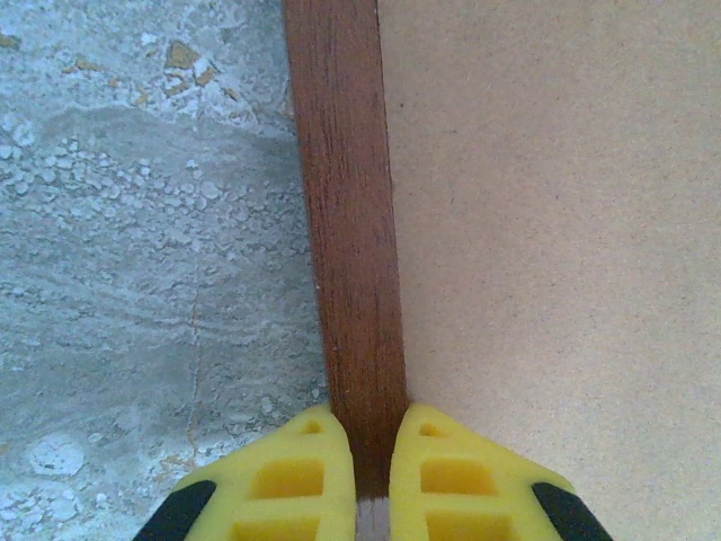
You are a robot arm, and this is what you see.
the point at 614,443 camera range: 116 millimeters
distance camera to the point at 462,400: 106 millimeters
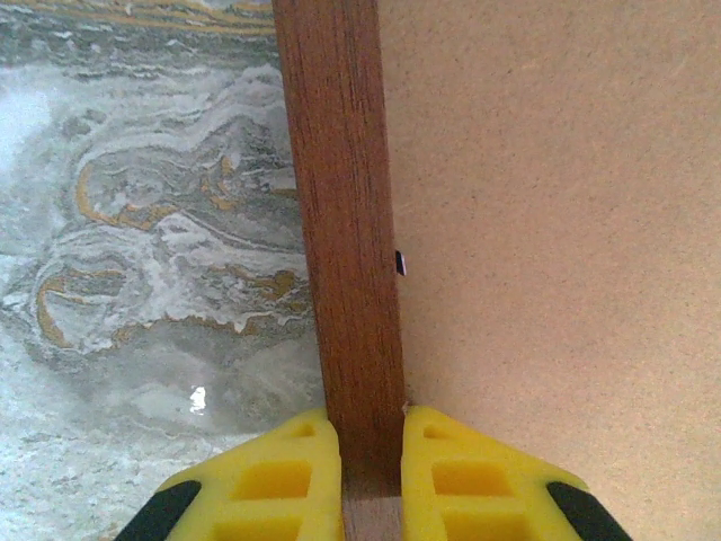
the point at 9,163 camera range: 77 millimeters
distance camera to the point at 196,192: 82 millimeters
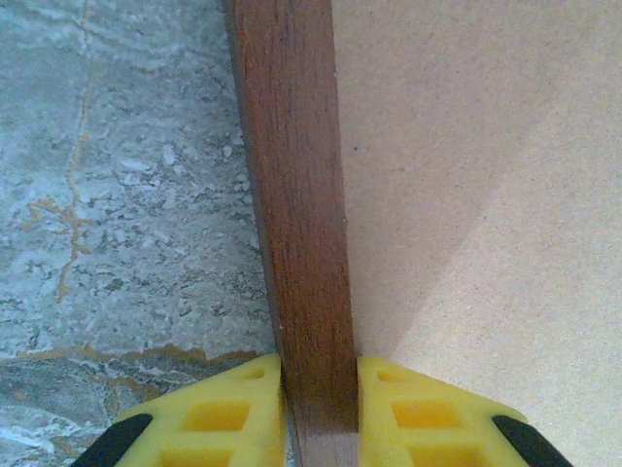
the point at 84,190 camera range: 70 millimeters
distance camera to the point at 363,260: 92 millimeters
